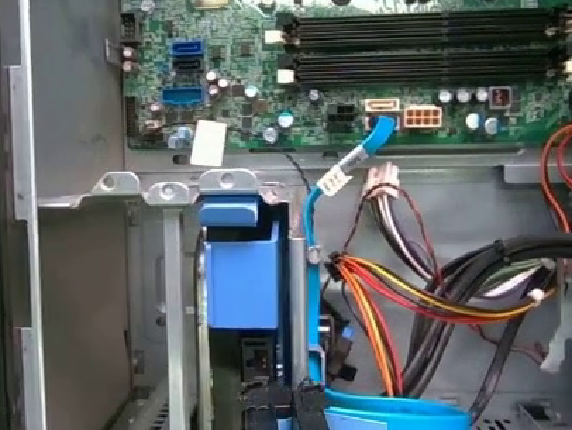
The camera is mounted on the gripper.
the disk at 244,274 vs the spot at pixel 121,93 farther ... spot at pixel 121,93
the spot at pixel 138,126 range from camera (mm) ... 305
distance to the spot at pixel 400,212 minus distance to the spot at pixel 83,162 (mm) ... 54
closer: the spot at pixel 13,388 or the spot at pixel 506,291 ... spot at pixel 13,388
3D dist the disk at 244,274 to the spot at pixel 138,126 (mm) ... 168
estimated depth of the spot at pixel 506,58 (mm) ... 292
